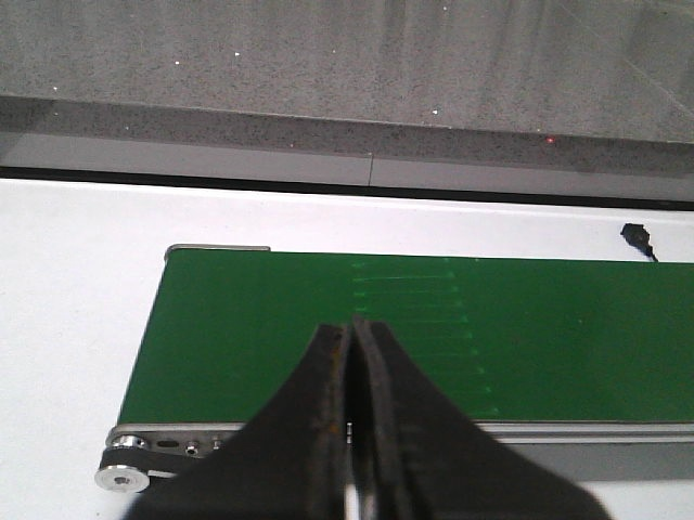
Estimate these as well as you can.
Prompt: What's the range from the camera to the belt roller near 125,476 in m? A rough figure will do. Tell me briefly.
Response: About 0.28 metres.

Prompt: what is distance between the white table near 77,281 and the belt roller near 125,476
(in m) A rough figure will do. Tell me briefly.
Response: Roughly 0.24 metres in a straight line.

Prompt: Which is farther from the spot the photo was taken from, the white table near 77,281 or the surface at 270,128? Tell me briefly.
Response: The surface at 270,128 is the more distant one.

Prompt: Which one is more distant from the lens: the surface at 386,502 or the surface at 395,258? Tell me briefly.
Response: the surface at 395,258

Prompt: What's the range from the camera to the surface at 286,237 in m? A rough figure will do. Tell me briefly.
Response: 0.54 metres from the camera.

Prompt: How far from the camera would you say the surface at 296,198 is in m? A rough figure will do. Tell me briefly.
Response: Looks like 0.60 metres.

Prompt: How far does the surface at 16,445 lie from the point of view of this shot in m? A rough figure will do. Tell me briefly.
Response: 0.35 metres from the camera.

